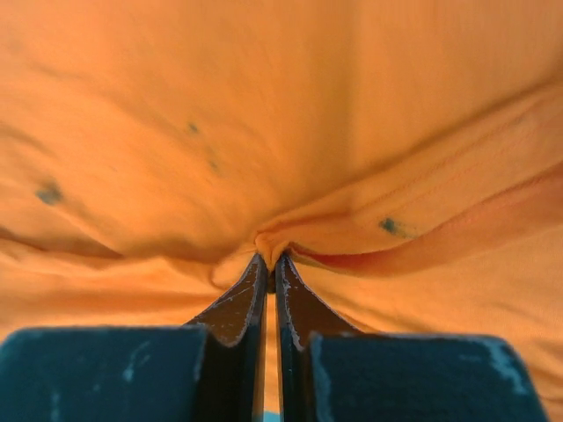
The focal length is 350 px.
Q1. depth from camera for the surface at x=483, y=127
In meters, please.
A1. The depth is 0.131 meters.

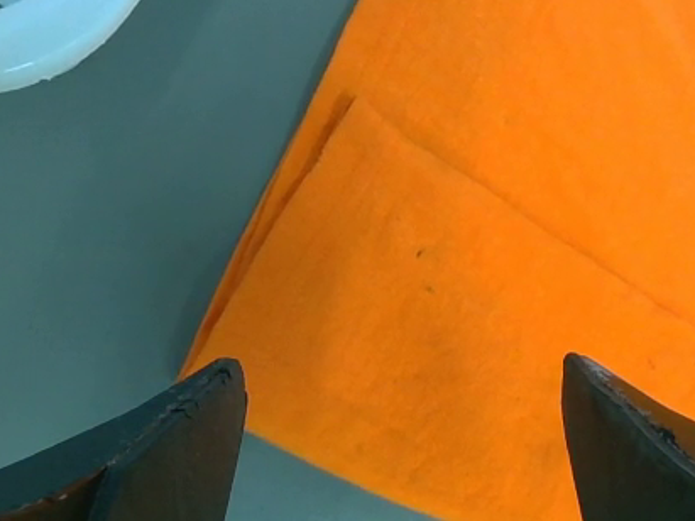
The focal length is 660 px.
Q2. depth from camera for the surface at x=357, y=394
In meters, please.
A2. The depth is 0.232 meters.

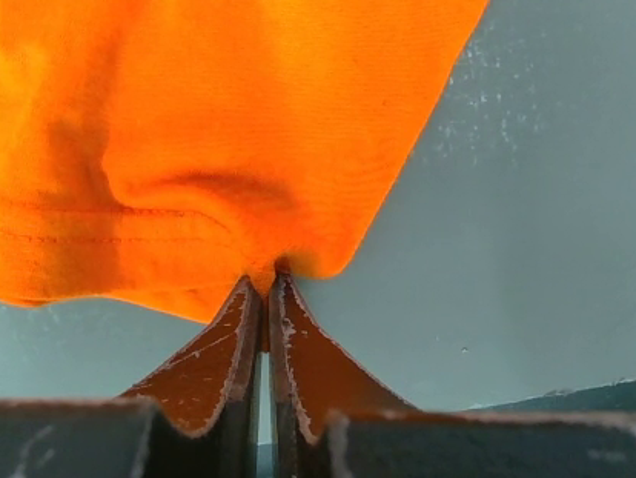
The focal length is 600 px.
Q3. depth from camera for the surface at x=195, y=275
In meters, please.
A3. The depth is 0.144 meters.

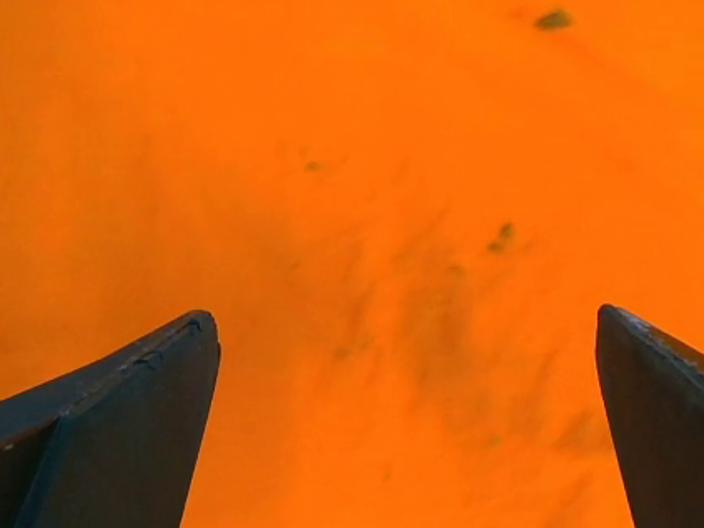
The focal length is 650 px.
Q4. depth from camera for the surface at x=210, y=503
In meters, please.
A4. The depth is 0.259 meters.

